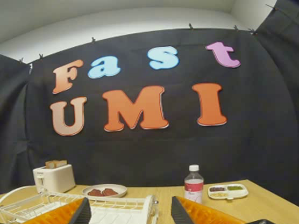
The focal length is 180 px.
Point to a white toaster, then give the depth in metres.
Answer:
[54,177], 0.581 metres

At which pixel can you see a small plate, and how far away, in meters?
(105,190), 0.634 meters

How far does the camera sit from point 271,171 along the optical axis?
696mm

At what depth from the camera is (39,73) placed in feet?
3.784

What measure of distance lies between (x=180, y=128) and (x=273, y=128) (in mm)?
518

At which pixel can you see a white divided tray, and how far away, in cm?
(227, 190), 52.2 cm

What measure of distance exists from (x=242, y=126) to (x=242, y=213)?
0.569 metres

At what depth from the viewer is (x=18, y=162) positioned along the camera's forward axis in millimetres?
869

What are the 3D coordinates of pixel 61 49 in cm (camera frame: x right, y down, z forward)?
(-69.1, -74.9, 122.5)

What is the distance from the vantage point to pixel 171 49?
0.985 metres

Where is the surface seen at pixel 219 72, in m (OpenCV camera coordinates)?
(0.386, -0.311, 0.893)

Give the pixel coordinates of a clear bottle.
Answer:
[194, 183]

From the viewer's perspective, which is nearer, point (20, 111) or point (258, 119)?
point (258, 119)

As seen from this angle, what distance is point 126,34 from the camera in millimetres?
1149

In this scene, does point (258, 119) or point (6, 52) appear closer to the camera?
point (258, 119)

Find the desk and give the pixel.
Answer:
[277, 210]

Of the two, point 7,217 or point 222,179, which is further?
point 222,179

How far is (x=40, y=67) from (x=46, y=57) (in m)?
0.142

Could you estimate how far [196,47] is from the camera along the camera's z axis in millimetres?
961

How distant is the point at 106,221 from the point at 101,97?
820mm

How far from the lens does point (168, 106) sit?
0.887m

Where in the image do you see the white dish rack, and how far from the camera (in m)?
(120, 222), 0.333 m

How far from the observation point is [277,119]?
0.768 m
